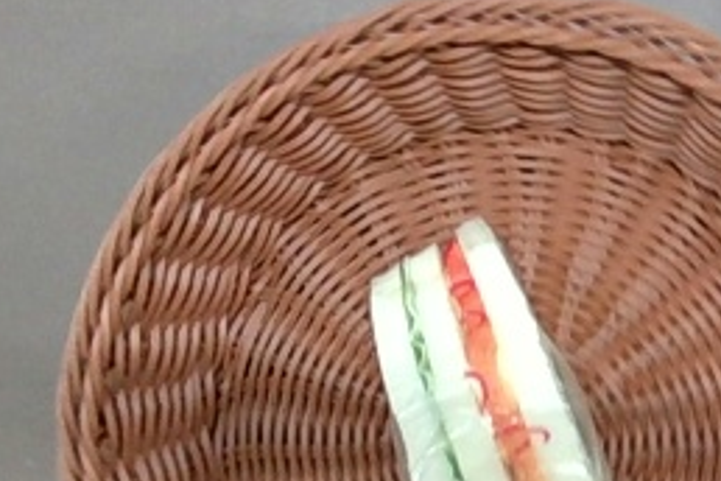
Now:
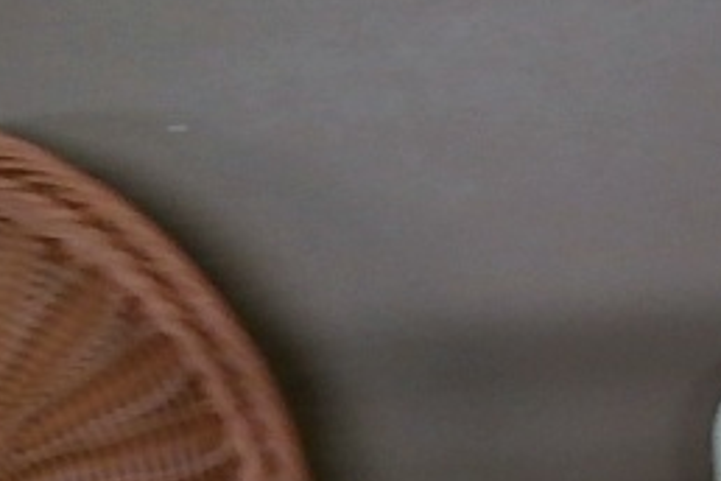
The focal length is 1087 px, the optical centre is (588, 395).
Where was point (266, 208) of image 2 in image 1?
out of view
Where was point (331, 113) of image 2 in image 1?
out of view
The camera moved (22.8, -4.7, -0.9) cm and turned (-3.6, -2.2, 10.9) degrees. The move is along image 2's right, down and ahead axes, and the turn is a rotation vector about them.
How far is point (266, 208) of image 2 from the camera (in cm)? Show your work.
In image 1: out of view, so can't triangulate
Estimated depth ≈ 38.9 cm
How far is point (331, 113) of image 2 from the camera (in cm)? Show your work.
In image 1: out of view, so can't triangulate
Estimated depth ≈ 38.2 cm
